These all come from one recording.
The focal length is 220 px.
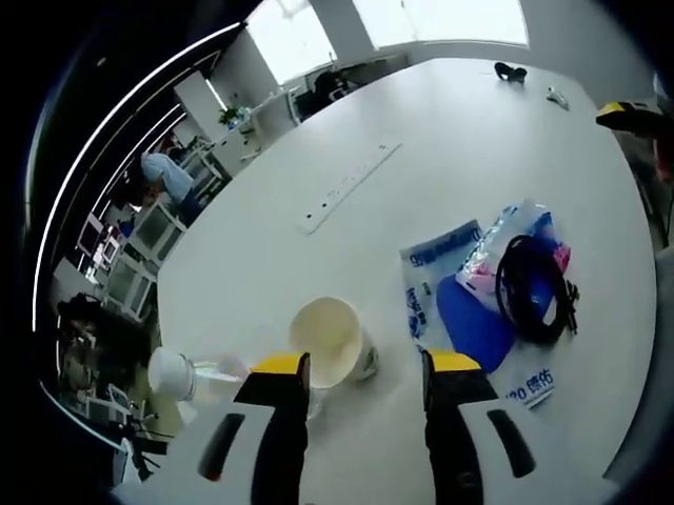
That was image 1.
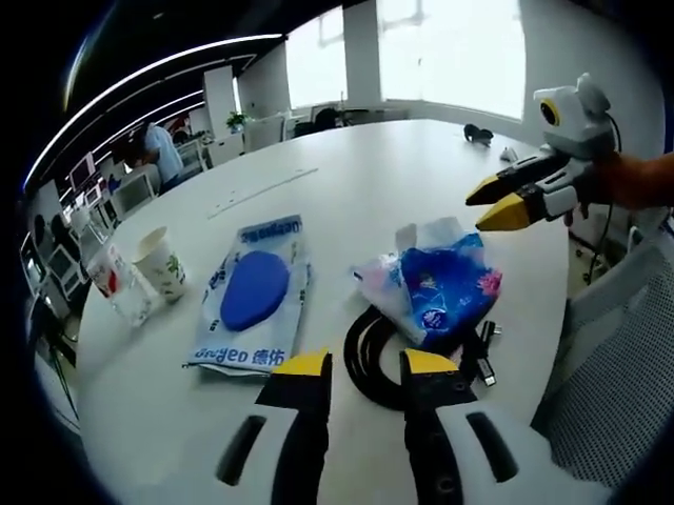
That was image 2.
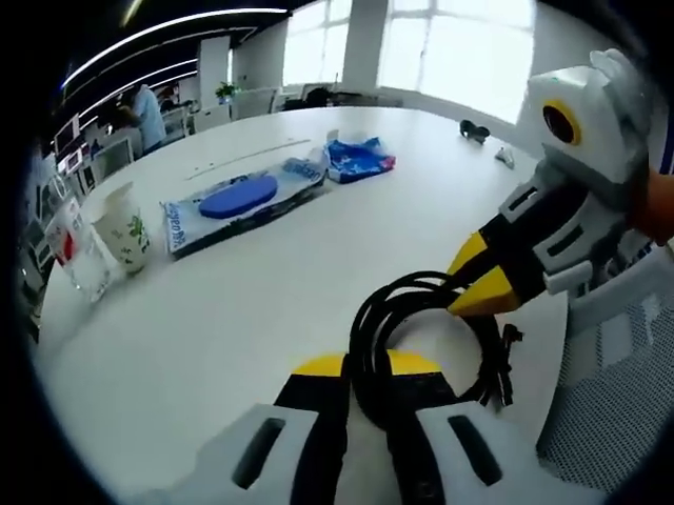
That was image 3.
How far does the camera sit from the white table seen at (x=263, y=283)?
~16.7 cm
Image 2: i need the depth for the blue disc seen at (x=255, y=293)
~21.3 cm
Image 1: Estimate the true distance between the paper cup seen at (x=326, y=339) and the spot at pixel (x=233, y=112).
~340.6 cm
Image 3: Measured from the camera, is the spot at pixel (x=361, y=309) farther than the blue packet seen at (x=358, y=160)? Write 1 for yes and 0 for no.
0
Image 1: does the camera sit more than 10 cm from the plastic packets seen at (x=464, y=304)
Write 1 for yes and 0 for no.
1
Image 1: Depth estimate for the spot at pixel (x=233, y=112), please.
~223.4 cm
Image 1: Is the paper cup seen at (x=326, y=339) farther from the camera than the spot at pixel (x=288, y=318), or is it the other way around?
the spot at pixel (x=288, y=318)
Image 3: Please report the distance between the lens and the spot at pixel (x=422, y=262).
~20.2 cm
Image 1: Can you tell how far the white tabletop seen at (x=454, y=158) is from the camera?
~35.2 cm
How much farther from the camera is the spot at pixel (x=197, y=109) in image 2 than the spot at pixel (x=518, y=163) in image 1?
317.1 cm
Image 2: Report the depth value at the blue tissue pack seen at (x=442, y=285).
~17.7 cm
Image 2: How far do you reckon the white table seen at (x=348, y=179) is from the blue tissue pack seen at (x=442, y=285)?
~35.4 cm
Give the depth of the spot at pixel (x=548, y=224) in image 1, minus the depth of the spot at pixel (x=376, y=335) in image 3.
4.3 cm
